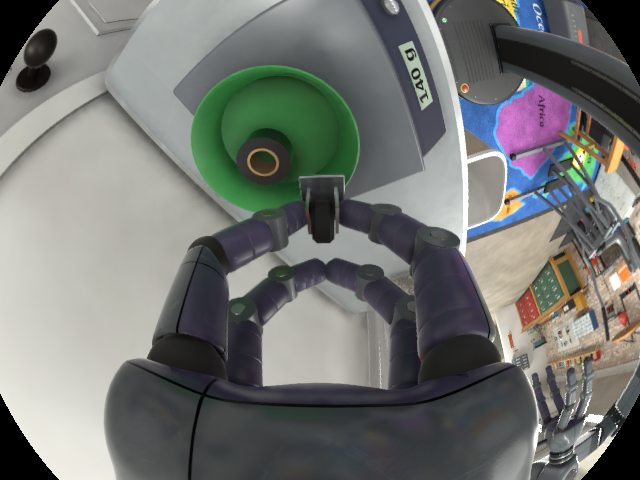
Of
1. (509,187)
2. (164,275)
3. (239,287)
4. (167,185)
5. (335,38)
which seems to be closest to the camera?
(335,38)

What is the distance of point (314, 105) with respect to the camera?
0.528 ft

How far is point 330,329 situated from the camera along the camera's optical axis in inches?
23.30

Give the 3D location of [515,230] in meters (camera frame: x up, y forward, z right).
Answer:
(0.110, 1.746, 2.268)

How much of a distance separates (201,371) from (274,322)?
0.385 meters

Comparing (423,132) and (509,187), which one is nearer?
(423,132)

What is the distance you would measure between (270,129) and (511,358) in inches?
262.01

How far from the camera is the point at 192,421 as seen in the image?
0.068ft

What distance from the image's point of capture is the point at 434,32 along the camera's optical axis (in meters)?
0.132

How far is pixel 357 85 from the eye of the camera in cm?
14.7

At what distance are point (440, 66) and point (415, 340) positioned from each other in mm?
281

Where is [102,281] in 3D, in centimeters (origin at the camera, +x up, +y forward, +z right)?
(-4.5, 14.4, -23.8)

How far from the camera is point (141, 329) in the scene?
0.560 feet

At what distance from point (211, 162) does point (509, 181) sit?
208.0 centimetres

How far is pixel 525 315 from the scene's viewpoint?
3319mm

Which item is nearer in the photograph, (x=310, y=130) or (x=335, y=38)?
(x=335, y=38)

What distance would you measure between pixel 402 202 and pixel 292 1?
0.320m

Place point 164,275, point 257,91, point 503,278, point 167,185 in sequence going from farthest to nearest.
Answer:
point 503,278, point 167,185, point 164,275, point 257,91

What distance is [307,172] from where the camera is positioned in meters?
0.217

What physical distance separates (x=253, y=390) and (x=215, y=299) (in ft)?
0.119

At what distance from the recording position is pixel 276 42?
0.116 metres

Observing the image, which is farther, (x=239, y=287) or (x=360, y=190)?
(x=239, y=287)

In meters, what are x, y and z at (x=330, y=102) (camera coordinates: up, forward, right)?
(0.118, 0.157, 0.009)
